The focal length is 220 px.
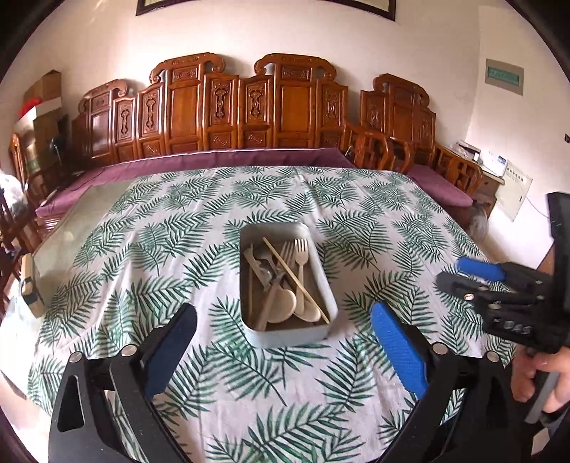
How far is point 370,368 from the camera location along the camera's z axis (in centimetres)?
24.8

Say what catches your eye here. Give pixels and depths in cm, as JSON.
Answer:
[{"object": "chopstick", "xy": [296, 281], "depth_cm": 33.6}, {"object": "grey tray", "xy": [322, 285], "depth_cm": 31.7}]

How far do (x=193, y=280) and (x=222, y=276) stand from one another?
0.164 ft

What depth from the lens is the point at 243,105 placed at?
3.734 feet

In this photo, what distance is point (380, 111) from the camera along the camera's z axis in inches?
48.32

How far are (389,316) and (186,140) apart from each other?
1.451 m

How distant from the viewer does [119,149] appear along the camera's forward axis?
1102 millimetres

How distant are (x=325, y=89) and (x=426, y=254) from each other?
48.19 inches

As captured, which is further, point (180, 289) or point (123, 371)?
point (180, 289)

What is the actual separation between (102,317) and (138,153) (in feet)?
4.389

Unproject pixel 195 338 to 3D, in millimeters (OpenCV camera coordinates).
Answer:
(-126, 135, 268)

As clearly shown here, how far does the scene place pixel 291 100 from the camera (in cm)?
115.8

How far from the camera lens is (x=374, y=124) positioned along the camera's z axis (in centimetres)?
127.1

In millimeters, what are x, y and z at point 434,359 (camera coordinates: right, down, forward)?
(59, 46, 62)

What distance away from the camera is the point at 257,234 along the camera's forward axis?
39.9cm

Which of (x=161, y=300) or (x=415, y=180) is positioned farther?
(x=415, y=180)

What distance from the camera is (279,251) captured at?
40.9 cm

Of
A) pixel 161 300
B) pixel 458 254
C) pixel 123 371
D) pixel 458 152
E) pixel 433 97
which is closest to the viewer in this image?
pixel 123 371
